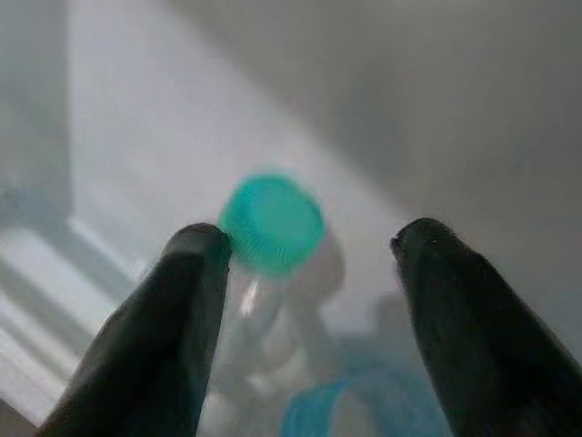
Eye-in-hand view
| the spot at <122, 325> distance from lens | 6 cm |
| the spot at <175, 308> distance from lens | 6 cm |
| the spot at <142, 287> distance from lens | 7 cm |
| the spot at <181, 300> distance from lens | 7 cm |
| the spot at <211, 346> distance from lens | 8 cm |
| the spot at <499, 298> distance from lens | 7 cm |
